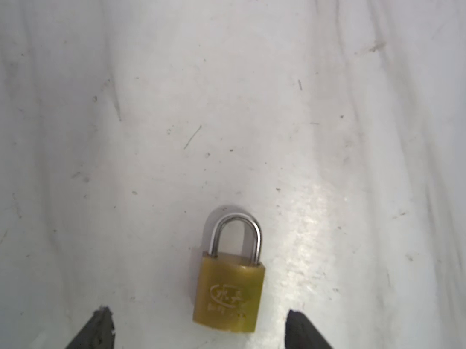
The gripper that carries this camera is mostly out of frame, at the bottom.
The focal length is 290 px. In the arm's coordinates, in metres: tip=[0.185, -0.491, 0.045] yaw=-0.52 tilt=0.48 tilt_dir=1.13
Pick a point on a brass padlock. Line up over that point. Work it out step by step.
Brass padlock: at (230, 277)
Going straight down, the gripper lands at: (201, 309)
Offset right in the picture ≈ 0.011 m
Offset up in the picture ≈ 0.012 m
Picture right, in the arm's axes = (cos(yaw), sin(yaw)) = (cos(-0.52), sin(-0.52)) = (0.868, -0.497)
Picture up, in the arm's axes = (-sin(yaw), cos(yaw)) = (0.497, 0.868)
Move = offset right × picture right + offset up × picture up = 0.011 × (0.868, -0.497) + 0.012 × (0.497, 0.868) = (0.016, 0.005) m
New position = tip + move = (0.185, -0.491) + (0.016, 0.005) = (0.201, -0.486) m
Distance to move = √(0.016² + 0.005²) = 0.017 m
Lined up before the move (within 0.02 m)? 0.017 < 0.02, so yes
